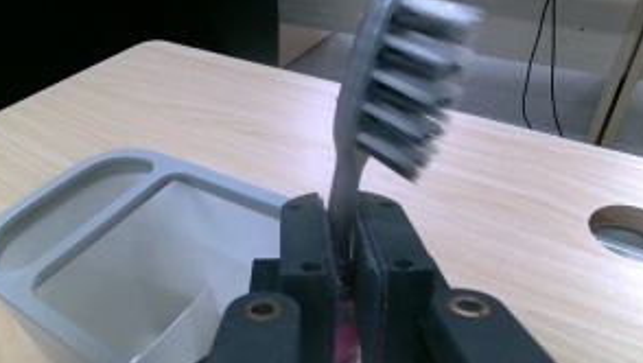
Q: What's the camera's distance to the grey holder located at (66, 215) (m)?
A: 0.18 meters from the camera.
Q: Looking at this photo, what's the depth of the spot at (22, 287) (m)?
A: Somewhere near 0.14 meters.
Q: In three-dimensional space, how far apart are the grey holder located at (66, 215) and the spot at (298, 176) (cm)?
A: I'd say 20 centimeters.
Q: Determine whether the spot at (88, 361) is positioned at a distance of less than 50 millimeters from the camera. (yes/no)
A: no
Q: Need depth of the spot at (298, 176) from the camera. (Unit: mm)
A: It's roughly 364 millimeters from the lens.
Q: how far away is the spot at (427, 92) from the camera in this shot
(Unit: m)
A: Maybe 0.09 meters.
